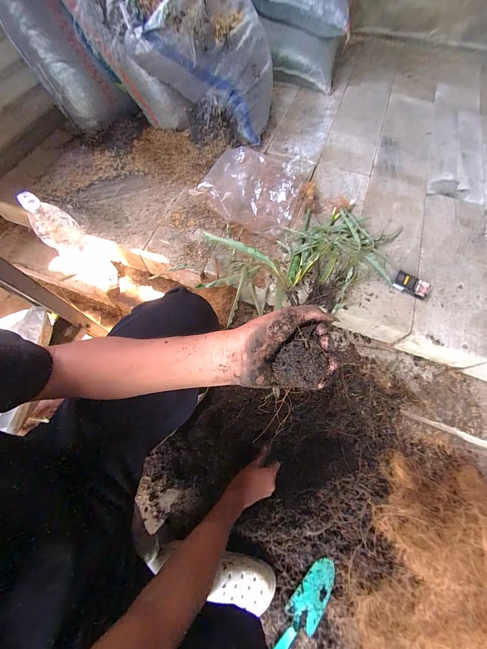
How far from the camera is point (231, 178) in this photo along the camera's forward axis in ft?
2.699

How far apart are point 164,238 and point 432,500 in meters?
1.003

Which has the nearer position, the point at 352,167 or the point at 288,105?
the point at 352,167

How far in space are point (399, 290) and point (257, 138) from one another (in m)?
0.783

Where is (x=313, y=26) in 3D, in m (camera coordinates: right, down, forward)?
(0.290, -1.228, 1.034)

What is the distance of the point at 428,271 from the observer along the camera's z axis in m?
0.767

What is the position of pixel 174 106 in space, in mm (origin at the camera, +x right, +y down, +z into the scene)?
(-232, -732, 844)

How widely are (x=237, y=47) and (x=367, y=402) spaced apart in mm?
1101

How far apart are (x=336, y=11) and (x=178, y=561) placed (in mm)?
1772

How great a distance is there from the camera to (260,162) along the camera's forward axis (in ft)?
2.891

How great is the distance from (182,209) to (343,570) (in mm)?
1078

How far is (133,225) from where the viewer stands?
794 mm

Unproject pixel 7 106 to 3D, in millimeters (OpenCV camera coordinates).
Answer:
(-755, -697, 802)

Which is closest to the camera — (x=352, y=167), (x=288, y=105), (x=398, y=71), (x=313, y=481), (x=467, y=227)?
(x=313, y=481)

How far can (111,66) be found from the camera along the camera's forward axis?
768 millimetres

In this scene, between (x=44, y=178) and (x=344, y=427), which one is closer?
(x=344, y=427)

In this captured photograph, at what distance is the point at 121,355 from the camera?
286mm

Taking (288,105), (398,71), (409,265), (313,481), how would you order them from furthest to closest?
(398,71), (288,105), (409,265), (313,481)

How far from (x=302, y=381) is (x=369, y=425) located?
1.804ft

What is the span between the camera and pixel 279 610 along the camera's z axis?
1.843 ft

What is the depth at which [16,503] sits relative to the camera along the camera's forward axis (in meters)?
0.325

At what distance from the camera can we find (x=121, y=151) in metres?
0.899

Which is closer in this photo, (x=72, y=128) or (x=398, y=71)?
(x=72, y=128)
